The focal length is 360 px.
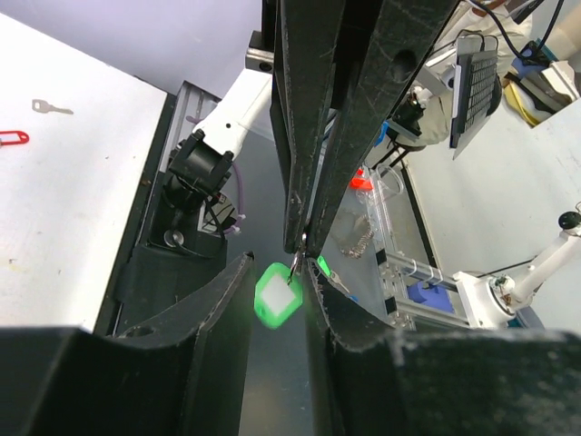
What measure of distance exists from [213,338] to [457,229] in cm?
266.6

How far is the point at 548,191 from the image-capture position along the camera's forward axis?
6.588 feet

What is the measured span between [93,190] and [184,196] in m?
0.128

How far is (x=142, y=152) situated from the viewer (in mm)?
599

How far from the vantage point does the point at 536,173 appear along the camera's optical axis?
2.088 metres

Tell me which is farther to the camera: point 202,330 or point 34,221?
point 34,221

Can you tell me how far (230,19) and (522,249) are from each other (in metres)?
2.095

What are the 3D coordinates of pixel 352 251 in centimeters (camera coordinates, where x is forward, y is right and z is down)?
(77.4, 13.9, 6.3)

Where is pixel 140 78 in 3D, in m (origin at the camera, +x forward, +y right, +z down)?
(0.716, -0.300, -0.290)

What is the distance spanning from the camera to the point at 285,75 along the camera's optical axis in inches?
4.67

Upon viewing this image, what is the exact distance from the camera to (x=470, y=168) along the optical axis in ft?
8.184

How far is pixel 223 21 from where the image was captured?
64.5cm

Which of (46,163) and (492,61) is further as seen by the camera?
(492,61)

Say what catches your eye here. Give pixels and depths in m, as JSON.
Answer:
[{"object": "silver key", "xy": [50, 108], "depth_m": 0.540}]

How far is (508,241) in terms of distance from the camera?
212.8cm

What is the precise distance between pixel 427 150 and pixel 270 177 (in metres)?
2.510

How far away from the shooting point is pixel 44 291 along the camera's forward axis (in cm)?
41.3

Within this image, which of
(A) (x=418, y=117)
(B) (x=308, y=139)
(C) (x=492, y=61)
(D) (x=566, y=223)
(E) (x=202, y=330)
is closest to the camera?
(E) (x=202, y=330)
